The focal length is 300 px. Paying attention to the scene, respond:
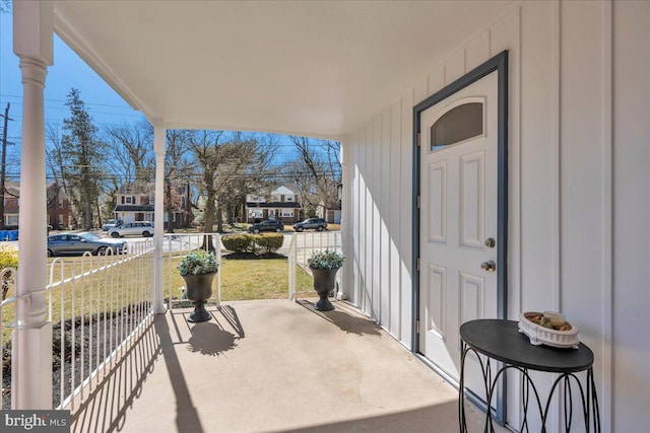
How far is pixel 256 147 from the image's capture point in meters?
11.4

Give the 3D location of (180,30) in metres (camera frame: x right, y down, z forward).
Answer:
(-0.97, -1.24, 1.99)

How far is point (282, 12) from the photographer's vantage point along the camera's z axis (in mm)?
1797

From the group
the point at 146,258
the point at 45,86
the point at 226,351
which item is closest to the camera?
the point at 45,86

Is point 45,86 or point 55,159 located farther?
point 55,159

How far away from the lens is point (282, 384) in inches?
90.8

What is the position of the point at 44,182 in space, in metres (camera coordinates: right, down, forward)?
(-1.33, -0.16, 1.41)

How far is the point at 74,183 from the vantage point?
1046 centimetres

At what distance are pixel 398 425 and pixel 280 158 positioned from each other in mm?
12158

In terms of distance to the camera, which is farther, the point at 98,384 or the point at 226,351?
the point at 226,351

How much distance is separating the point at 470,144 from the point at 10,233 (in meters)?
3.45

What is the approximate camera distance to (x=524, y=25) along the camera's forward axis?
5.63 feet

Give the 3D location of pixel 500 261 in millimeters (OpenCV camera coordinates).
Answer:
(1101, 281, 1872)

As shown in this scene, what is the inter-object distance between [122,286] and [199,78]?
6.79ft

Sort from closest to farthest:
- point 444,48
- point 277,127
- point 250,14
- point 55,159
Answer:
1. point 250,14
2. point 444,48
3. point 277,127
4. point 55,159

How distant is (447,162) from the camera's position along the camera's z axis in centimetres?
239

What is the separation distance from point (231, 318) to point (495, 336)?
3113mm

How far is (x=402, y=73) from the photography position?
102 inches

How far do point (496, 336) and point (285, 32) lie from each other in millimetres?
2186

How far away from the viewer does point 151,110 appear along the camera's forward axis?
3535mm

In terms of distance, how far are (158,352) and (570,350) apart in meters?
3.13

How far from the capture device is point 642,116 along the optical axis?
1.22 metres

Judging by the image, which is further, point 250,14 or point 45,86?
point 250,14
